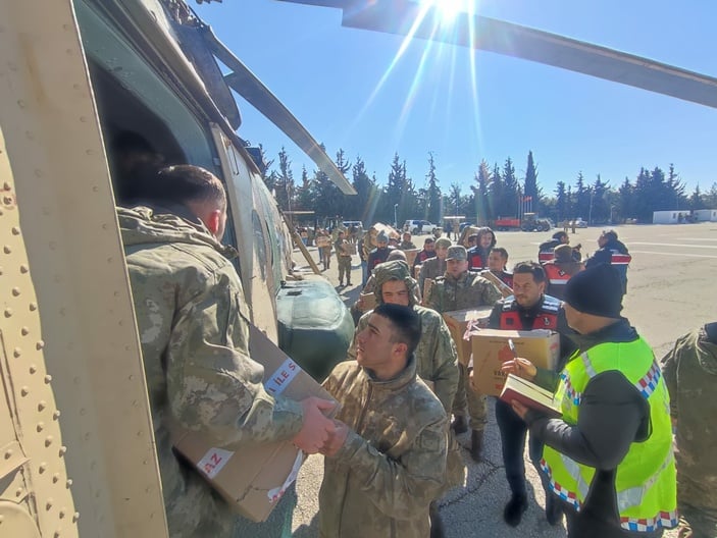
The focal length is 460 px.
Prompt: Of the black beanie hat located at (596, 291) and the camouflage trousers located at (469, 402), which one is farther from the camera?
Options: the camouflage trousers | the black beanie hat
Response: the camouflage trousers

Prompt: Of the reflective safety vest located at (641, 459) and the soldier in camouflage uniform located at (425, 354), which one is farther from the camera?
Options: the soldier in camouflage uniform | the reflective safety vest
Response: the soldier in camouflage uniform

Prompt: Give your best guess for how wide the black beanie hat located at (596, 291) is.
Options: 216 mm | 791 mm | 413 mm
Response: 216 mm

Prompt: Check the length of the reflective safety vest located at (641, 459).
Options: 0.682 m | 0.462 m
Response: 0.682 m

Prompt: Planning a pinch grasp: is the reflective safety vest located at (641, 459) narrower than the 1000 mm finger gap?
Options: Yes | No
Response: Yes

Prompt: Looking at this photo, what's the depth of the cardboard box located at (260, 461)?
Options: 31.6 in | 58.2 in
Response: 58.2 in

